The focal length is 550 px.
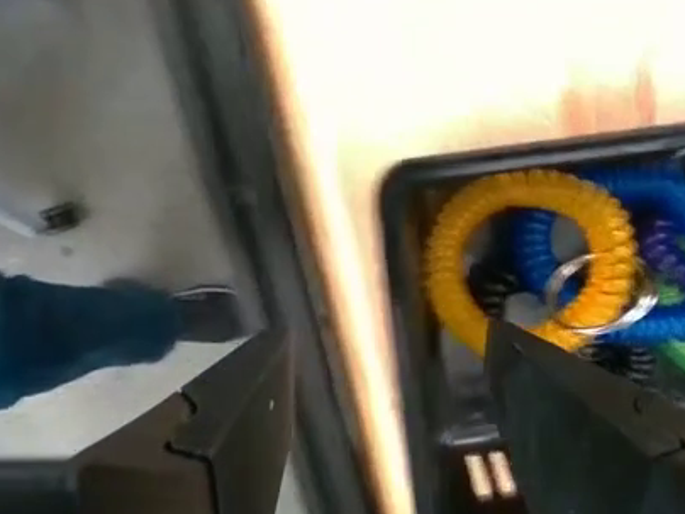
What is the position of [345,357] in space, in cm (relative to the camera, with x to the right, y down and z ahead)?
(0.1, 3.2, 17.7)

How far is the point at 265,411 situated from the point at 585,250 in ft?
0.367

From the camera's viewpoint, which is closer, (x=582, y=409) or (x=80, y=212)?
(x=582, y=409)

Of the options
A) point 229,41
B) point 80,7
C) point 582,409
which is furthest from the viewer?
point 80,7

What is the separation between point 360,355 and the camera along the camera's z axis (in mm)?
178

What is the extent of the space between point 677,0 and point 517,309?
95 millimetres

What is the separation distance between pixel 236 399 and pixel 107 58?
848 mm

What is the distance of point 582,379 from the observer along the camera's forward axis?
7.9 cm

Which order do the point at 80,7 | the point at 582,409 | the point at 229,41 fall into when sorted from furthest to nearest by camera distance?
1. the point at 80,7
2. the point at 229,41
3. the point at 582,409

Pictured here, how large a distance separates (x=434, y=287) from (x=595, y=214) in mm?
47

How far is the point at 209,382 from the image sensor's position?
0.077m

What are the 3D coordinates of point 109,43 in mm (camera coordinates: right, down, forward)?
(-335, -307, 787)

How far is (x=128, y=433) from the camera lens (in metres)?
0.064

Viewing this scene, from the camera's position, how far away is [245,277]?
0.542 feet

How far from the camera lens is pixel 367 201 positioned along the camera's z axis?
0.526 feet

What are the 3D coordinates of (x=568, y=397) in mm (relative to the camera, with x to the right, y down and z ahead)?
(31, 19, 75)

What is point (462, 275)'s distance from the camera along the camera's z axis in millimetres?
160

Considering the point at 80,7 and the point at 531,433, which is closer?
the point at 531,433

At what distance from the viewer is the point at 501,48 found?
0.148 metres

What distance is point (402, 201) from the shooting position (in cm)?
15.0

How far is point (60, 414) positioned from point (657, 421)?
3.263ft

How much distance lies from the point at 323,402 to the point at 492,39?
4.64 inches

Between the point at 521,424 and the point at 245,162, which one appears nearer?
the point at 521,424
